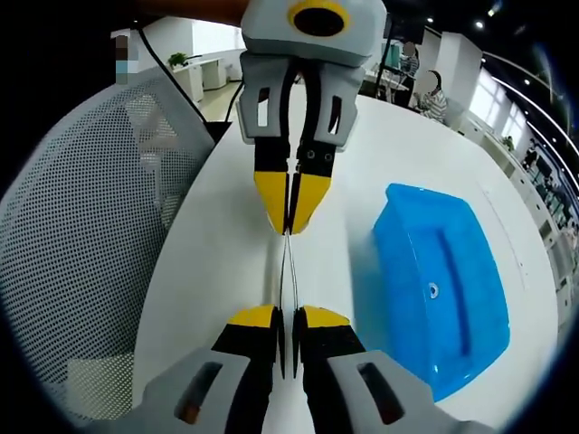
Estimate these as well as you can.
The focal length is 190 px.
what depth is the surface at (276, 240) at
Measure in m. 0.164 metres.
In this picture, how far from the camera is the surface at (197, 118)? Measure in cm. 22.4 centimetres.
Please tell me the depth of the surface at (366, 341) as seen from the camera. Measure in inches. 4.5 inches.
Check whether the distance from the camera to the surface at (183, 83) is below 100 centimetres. Nope.
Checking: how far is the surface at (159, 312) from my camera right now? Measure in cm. 11.2 centimetres.
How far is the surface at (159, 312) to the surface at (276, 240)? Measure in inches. 4.7 inches.
